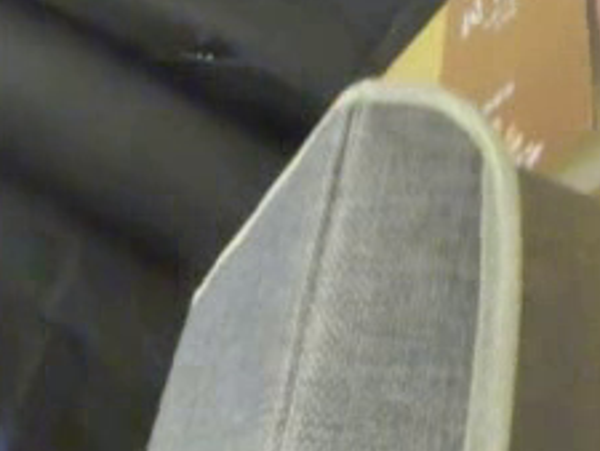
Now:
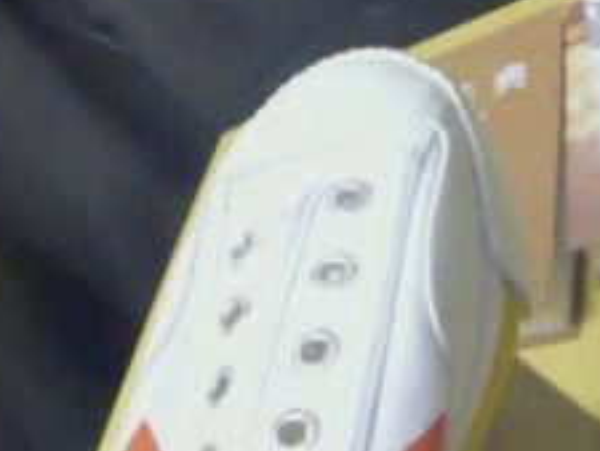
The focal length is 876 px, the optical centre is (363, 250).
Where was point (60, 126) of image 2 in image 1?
[207, 147]
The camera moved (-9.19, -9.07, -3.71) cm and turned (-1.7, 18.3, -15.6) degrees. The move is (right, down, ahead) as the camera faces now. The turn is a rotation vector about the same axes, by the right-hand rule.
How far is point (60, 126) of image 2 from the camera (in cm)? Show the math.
Same point in image 1: (207, 147)
Lens distortion: too large to triangulate
Depth by eye ≈ 90.9 cm
